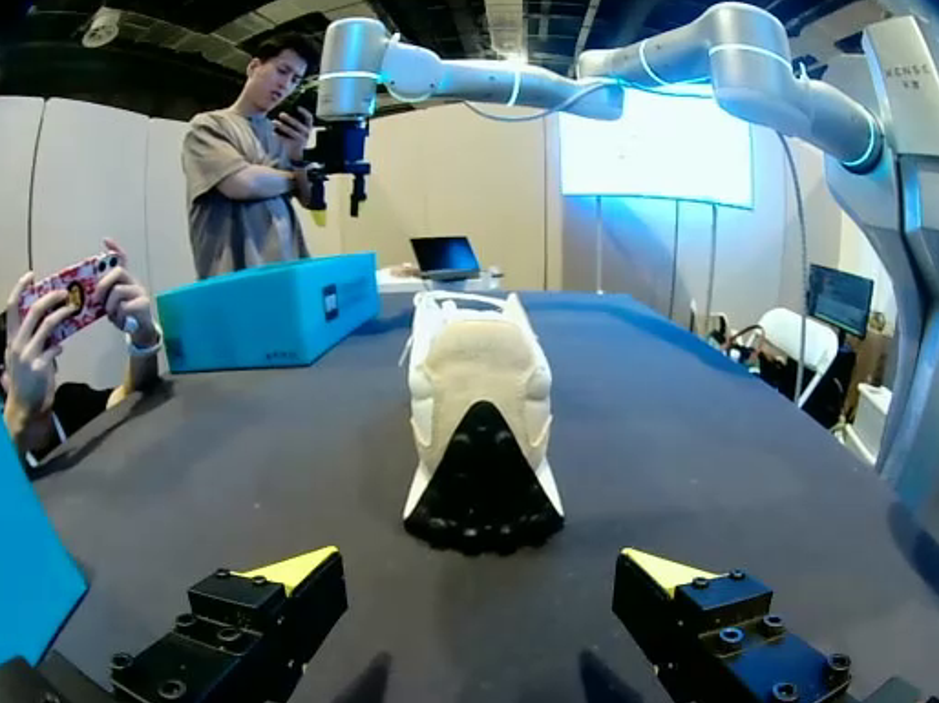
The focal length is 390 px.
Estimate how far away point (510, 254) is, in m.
2.330
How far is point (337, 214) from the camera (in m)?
2.444
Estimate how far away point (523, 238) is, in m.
2.270
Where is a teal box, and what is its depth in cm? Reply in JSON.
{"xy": [280, 313], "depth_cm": 46.4}
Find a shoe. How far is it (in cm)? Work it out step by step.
Position in the image: (483, 495)
Opposite edges: (411, 422), (550, 422)
Size in the image = 550 - 411 = 139 px
Real size ≈ 7.0 cm
Depth = focal length · real size / size in the image = 390 · 7.0 / 139 = 19.6 cm
